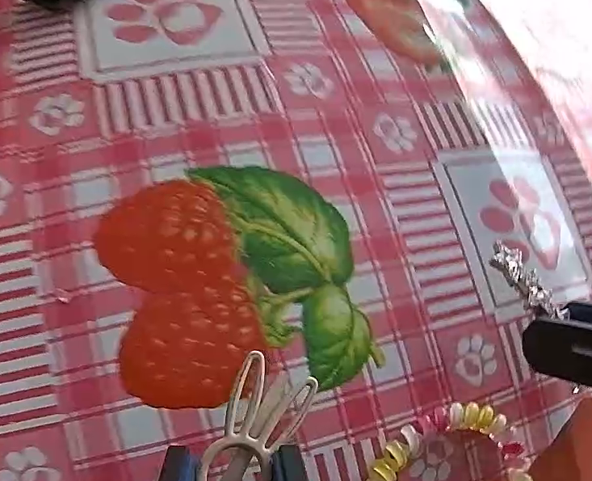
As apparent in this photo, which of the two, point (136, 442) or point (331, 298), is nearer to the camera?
point (136, 442)

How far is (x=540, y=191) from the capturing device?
22.1 cm

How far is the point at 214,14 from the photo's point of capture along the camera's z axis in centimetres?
20.6

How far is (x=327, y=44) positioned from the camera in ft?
0.707

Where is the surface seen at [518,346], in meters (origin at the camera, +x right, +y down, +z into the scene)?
(0.091, 0.039, 0.186)

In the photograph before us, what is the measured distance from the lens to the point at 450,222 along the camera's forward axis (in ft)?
0.643

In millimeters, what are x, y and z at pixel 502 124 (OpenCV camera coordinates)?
(103, -61, 230)

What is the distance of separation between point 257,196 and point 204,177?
0.020 meters

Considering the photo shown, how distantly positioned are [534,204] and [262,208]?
13.0cm

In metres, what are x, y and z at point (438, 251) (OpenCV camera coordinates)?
(0.055, 0.003, 0.189)

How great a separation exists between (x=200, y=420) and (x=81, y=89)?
130 millimetres

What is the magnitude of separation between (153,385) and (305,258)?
2.63 inches

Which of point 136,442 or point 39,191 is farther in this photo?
point 39,191

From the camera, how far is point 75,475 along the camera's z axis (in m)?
0.125

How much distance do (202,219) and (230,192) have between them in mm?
15

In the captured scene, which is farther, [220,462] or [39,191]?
[39,191]

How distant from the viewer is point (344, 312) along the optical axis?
0.169m

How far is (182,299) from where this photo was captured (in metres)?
0.155

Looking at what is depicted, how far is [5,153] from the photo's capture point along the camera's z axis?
15.6cm

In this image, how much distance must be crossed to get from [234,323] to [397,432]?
67mm

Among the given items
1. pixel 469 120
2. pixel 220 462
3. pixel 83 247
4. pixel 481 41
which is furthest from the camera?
pixel 481 41

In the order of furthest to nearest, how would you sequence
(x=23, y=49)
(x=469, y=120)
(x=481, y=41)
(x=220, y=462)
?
(x=481, y=41) → (x=469, y=120) → (x=23, y=49) → (x=220, y=462)

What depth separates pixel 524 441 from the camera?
171 mm
